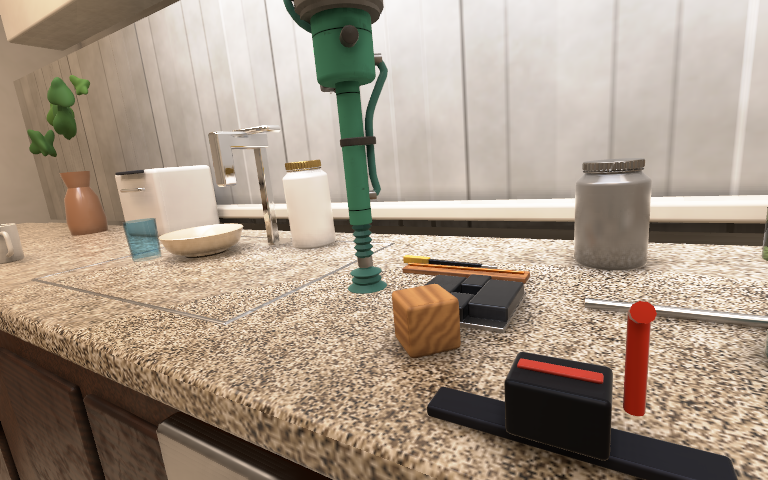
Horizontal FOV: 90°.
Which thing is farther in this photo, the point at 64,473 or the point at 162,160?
the point at 162,160

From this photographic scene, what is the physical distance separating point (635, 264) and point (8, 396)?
129.7 cm

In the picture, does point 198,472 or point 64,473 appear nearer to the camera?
point 198,472

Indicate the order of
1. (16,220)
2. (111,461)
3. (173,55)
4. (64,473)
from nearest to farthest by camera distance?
1. (111,461)
2. (64,473)
3. (173,55)
4. (16,220)

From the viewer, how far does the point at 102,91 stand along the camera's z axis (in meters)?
1.711

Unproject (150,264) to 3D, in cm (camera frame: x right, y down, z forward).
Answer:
(-53.6, 5.6, 88.7)

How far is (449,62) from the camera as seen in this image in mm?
916

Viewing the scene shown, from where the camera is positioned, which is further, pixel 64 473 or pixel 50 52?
pixel 50 52

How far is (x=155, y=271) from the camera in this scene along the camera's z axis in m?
0.817

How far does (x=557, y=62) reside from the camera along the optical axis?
31.64 inches

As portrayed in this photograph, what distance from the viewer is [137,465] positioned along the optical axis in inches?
20.93

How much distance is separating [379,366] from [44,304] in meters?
0.641

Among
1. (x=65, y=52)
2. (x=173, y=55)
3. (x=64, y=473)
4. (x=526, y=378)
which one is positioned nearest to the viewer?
(x=526, y=378)

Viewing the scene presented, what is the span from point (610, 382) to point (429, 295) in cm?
18.1

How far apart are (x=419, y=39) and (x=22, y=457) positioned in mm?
1403

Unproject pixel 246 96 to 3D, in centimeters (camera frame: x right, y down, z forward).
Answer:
(-45.4, -47.4, 127.5)

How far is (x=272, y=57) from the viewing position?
46.56 inches

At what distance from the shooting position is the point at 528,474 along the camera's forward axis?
0.234m

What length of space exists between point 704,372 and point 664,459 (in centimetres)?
13.8

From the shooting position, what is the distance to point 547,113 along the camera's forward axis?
2.737ft

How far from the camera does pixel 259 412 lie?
328mm

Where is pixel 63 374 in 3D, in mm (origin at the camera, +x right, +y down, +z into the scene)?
(-539, 226, 649)

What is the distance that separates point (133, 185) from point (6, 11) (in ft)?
5.397
